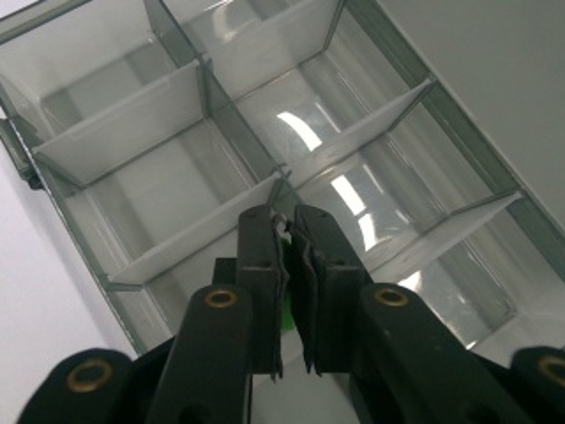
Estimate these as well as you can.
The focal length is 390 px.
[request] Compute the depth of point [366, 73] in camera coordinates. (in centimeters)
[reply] 18.1 cm.
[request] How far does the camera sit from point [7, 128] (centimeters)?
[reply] 12.2 cm.
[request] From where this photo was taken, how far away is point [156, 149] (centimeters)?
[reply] 16.2 cm.
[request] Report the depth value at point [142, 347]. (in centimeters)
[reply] 12.8 cm.
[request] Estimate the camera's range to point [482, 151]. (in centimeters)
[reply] 13.7 cm.
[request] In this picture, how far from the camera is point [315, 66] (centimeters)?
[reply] 17.9 cm.
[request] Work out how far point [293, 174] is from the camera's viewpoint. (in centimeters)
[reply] 13.3 cm.
